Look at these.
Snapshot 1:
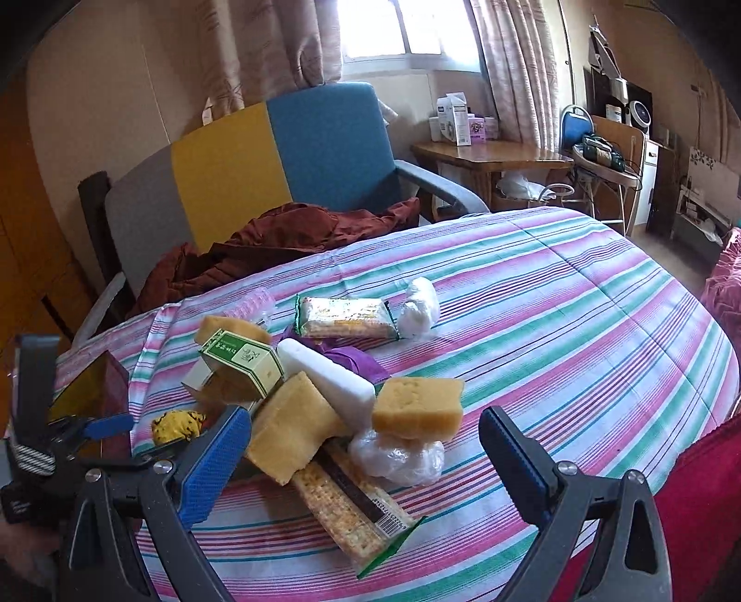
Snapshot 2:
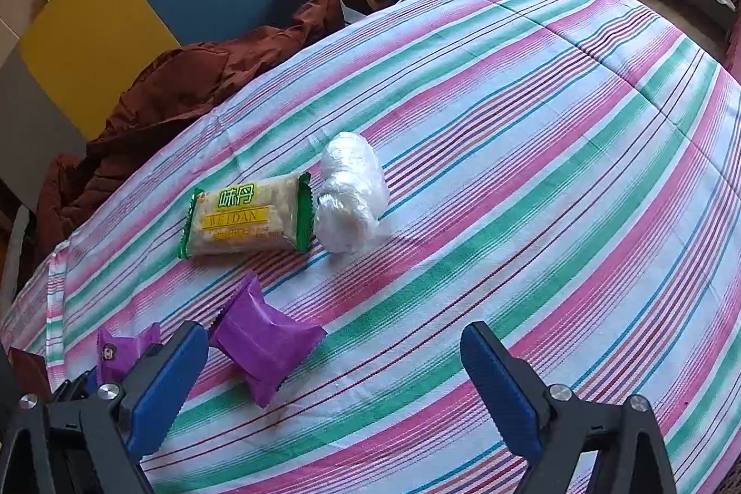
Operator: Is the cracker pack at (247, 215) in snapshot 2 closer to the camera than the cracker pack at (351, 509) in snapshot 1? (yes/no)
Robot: No.
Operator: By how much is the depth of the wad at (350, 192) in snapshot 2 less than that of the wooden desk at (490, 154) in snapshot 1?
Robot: 24.9 inches.
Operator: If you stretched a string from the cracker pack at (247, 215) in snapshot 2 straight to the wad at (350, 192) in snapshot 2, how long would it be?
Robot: 3.2 inches.
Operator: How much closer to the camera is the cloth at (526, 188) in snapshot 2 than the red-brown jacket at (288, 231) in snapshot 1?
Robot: 14.7 inches.
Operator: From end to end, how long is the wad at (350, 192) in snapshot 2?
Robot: 2.9 inches.
